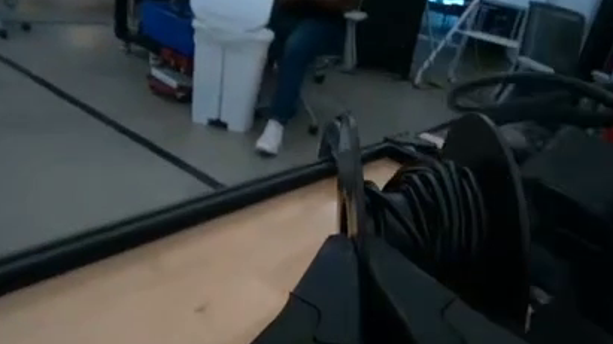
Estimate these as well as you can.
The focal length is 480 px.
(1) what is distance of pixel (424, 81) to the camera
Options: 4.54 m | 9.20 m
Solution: 4.54 m
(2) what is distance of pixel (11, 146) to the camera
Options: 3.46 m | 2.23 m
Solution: 2.23 m
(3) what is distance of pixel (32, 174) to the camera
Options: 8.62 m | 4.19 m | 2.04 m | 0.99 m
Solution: 2.04 m
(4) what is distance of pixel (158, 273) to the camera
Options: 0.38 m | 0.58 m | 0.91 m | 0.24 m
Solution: 0.38 m
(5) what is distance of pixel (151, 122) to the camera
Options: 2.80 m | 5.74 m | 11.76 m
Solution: 2.80 m
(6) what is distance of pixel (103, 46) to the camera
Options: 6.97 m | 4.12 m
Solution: 4.12 m
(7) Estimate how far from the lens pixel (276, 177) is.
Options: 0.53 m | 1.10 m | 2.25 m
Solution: 0.53 m
